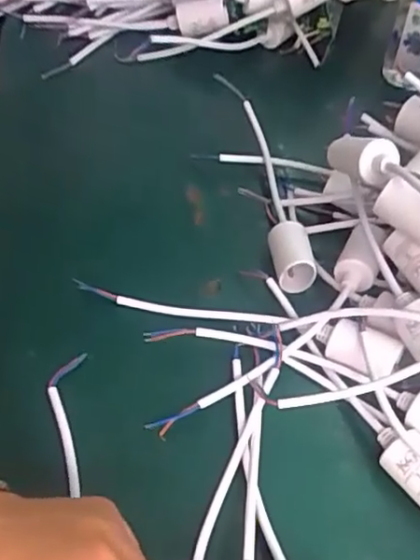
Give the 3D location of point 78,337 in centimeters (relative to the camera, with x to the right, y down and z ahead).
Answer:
(-8.0, 3.7, 38.5)

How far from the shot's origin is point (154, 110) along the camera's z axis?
0.574 m

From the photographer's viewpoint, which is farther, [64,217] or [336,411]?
[64,217]

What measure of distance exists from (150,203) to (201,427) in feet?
0.665

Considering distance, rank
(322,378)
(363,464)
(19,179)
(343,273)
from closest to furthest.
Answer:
(363,464)
(322,378)
(343,273)
(19,179)

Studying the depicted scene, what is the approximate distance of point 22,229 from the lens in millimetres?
470

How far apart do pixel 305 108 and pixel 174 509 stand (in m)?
0.428

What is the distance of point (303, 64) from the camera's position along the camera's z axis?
0.637 metres

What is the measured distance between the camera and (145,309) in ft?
1.329

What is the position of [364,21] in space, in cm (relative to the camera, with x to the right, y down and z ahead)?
(15.4, -25.0, 63.6)

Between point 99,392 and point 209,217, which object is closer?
point 99,392

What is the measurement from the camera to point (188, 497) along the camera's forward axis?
337 millimetres

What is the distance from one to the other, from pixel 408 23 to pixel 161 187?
269 millimetres

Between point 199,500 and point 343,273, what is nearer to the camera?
point 199,500

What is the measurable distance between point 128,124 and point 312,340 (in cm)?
28.1

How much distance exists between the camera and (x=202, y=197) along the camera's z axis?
0.480 meters

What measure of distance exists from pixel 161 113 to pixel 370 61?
24.3 cm

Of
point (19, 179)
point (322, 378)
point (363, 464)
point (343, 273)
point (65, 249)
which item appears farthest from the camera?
point (19, 179)

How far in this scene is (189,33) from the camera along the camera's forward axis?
0.593 meters

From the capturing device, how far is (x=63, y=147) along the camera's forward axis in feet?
1.790

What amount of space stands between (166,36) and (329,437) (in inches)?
15.86

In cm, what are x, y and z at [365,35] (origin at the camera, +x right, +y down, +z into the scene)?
(15.8, -24.0, 64.7)

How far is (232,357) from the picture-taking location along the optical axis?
372 mm
